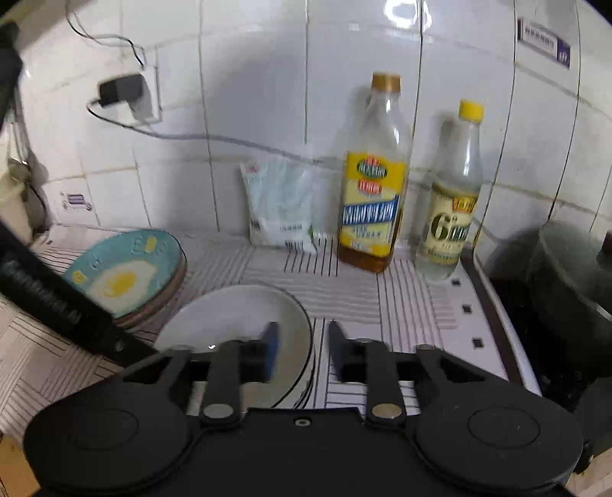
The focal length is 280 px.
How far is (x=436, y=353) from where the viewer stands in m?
0.082

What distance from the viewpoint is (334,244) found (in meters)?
0.423

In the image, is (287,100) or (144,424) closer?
(144,424)

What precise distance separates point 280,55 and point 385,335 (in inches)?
14.51

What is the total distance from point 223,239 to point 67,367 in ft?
1.006

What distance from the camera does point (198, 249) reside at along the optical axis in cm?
42.2

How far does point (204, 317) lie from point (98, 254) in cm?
27.6

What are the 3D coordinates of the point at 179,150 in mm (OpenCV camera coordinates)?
(-188, -171, 392)

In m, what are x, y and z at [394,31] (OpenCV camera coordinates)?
(0.120, -0.294, 0.263)

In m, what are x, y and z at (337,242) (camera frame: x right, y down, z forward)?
(0.051, -0.024, 0.386)

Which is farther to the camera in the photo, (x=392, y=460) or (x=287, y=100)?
(x=287, y=100)

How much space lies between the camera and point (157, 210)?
45.3 cm

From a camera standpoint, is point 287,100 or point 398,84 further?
point 287,100

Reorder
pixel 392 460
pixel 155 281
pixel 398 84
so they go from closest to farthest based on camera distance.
pixel 392 460 → pixel 398 84 → pixel 155 281

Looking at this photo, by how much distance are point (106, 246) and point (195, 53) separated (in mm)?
311

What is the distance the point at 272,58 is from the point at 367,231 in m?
0.263

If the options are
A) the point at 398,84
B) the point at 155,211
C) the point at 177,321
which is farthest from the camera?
the point at 155,211

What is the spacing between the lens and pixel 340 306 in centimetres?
32.1

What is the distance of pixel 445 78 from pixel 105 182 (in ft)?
1.921

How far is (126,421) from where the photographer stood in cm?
4.5

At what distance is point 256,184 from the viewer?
365 millimetres

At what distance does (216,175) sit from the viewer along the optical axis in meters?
0.409

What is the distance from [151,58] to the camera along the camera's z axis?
306 millimetres
